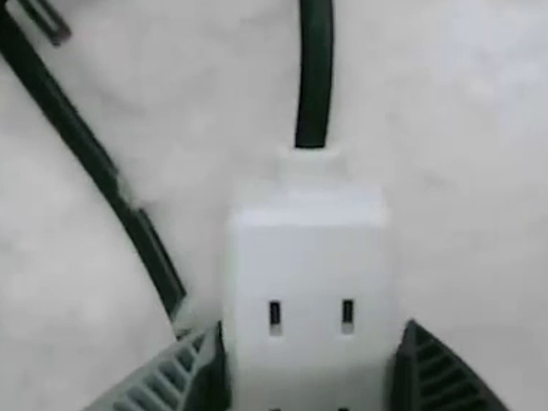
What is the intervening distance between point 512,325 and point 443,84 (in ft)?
0.169

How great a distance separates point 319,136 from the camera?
0.108 metres

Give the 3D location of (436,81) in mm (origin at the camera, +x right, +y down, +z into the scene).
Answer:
(26, -20, 108)

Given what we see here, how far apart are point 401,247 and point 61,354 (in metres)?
0.070

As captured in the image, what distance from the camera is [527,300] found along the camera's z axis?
0.416ft

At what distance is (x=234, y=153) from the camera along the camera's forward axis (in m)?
0.114

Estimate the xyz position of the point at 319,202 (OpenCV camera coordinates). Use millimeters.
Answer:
(8, 0, 111)

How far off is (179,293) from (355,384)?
0.037 meters

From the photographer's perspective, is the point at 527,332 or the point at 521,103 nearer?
the point at 521,103

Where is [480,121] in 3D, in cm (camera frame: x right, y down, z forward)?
(3.4, -1.4, 11.1)

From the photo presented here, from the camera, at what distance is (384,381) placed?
0.117 m

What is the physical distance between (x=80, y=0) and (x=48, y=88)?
15 millimetres

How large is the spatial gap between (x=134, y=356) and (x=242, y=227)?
0.134 ft

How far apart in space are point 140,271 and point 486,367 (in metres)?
0.072

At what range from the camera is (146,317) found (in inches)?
5.01

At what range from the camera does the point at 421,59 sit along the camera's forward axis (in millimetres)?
106

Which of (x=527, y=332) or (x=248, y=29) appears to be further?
(x=527, y=332)

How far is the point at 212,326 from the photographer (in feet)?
0.416

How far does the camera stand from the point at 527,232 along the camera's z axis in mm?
121

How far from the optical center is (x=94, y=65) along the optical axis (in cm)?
10.5

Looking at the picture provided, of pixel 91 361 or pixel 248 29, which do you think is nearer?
pixel 248 29
